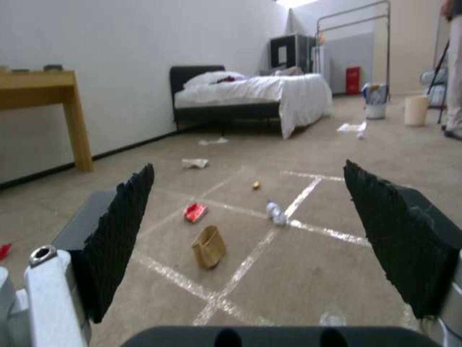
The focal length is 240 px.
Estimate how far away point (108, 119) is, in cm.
296.0
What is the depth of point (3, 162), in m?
2.239
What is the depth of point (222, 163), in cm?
216.9
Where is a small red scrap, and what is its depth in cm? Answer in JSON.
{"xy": [5, 248], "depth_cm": 119.2}
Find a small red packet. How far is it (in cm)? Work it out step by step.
Location: (196, 211)
Endpoints: (187, 220), (201, 204)
Span in pixels = sqrt((201 - 187)**2 + (220 - 204)**2) = 21 px
Actual span ~ 11.6 cm
Distance from the camera = focal length * actual span / span in pixels = 240 * 11.6 / 21 = 132.6 cm
